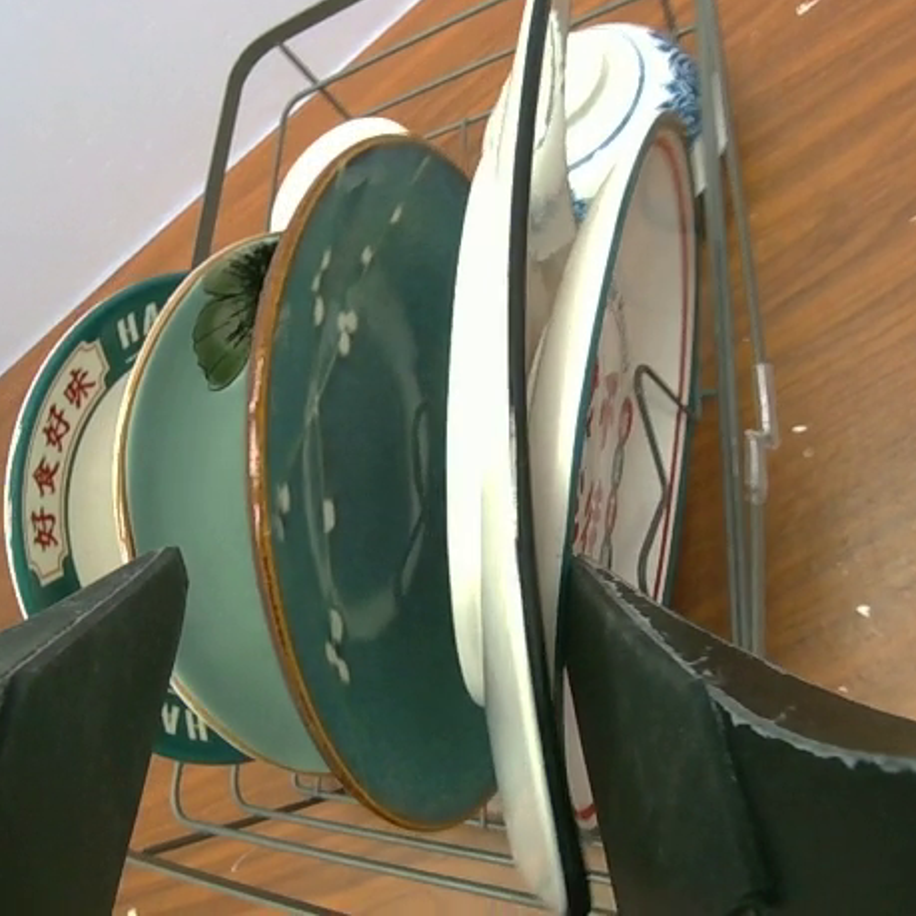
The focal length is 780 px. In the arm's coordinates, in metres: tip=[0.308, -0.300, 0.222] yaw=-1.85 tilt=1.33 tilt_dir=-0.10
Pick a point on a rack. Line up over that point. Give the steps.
Rack: at (294, 817)
Spot straight below the gripper: (685, 685)
Gap right in the picture ≈ -0.193 m
Gap up in the picture ≈ -0.048 m
Picture right, in the arm's axes = (cos(yaw), sin(yaw)) = (cos(-1.85), sin(-1.85)) = (-0.276, -0.961)
Picture up, in the arm's axes = (-sin(yaw), cos(yaw)) = (0.961, -0.276)
Move = gap right × picture right + gap up × picture up = -0.193 × (-0.276, -0.961) + (-0.048) × (0.961, -0.276) = (0.007, 0.199) m
New position = tip + move = (0.308, -0.300) + (0.007, 0.199) = (0.315, -0.101) m
Distance to move = √(0.007² + 0.199²) = 0.199 m
Lined up already (within 0.02 m)? 0.199 ≥ 0.02, so no
